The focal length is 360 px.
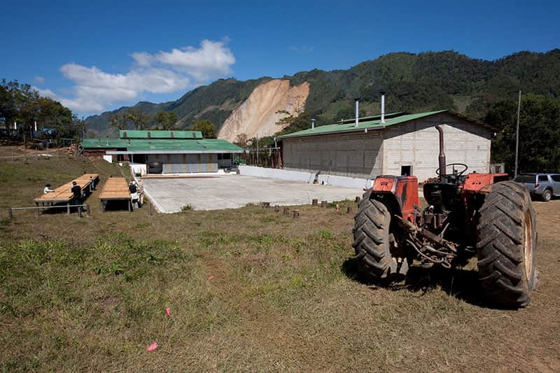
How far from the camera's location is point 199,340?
383cm

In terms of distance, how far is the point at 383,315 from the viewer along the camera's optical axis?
14.5 ft

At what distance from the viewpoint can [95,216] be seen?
12852 mm

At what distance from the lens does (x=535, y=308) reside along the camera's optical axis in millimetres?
4637

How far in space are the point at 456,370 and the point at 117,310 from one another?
379 cm

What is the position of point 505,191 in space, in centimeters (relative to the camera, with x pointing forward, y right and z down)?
(445, 278, 6)

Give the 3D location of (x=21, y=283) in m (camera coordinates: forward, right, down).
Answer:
(5.07, -3.63, 1.36)

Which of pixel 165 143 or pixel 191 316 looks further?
pixel 165 143

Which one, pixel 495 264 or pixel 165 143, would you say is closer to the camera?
pixel 495 264

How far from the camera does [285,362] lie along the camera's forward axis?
3.46 m

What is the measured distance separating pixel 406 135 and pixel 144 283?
24294 mm

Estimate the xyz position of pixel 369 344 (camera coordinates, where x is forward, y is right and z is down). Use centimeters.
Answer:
(378, 94, 165)

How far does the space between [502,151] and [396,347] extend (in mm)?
35635

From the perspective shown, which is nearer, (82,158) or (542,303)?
(542,303)

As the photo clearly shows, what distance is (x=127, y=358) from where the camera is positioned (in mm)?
3457

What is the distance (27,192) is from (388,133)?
22.2 metres

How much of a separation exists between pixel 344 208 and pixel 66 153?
39.7 meters

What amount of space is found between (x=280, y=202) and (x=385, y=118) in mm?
18831

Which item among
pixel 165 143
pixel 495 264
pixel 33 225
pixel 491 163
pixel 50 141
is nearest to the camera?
pixel 495 264

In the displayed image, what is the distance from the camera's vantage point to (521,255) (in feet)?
13.5

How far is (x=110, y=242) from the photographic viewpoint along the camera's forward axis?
24.7ft

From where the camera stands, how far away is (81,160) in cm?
3494

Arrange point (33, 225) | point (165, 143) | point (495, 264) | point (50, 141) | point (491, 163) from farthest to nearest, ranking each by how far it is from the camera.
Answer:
point (50, 141) → point (165, 143) → point (491, 163) → point (33, 225) → point (495, 264)
